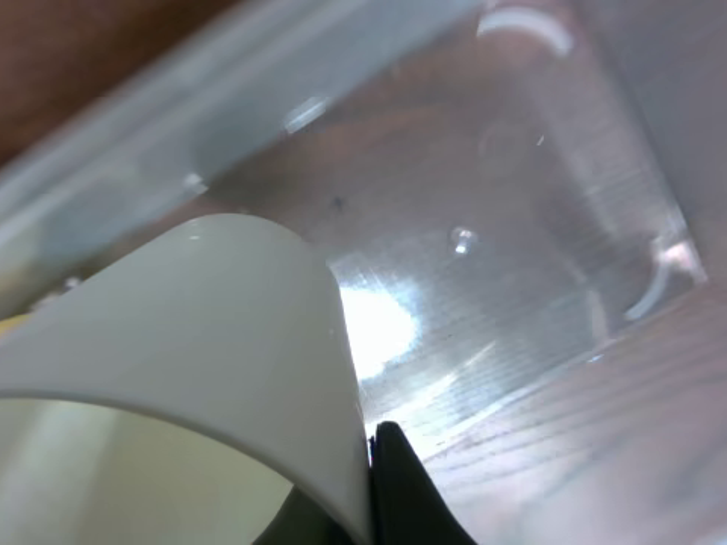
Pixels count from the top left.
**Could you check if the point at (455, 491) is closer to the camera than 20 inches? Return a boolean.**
True

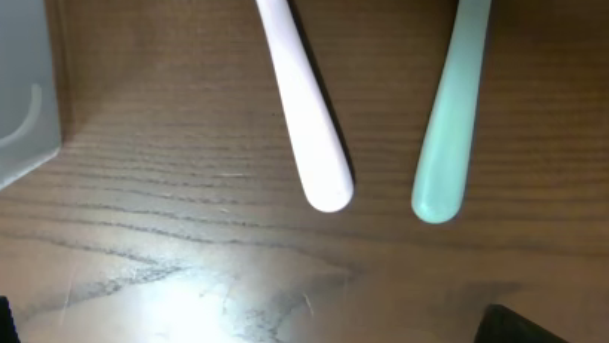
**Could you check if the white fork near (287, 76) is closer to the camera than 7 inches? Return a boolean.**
False

